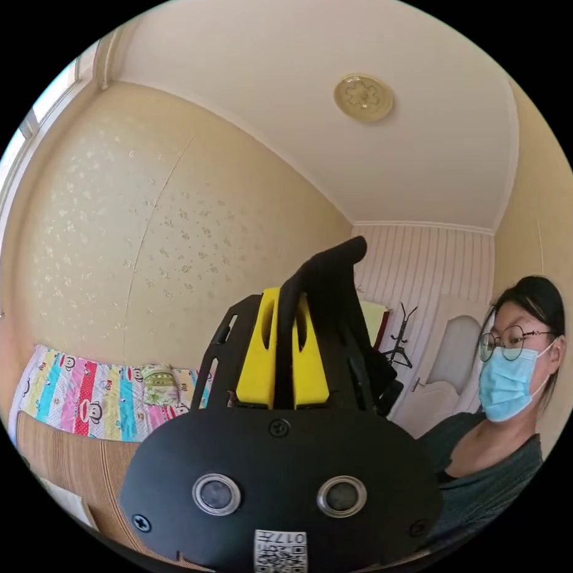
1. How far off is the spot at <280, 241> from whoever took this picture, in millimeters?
2209mm
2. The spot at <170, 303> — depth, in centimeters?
140.4cm
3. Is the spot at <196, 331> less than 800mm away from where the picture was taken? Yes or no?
No
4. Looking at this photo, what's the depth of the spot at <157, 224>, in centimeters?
122.7cm
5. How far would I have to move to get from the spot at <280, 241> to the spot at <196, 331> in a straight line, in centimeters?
145.9cm
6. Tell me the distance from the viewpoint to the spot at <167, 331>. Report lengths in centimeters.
140.6cm
